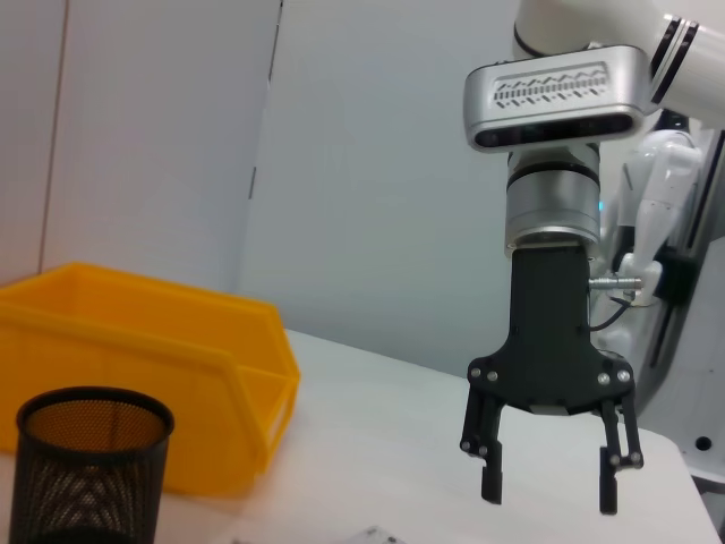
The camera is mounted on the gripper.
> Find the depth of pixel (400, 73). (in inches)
34.9
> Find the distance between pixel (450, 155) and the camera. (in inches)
35.7
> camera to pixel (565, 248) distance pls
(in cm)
39.2
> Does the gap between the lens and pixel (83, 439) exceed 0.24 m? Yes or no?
Yes
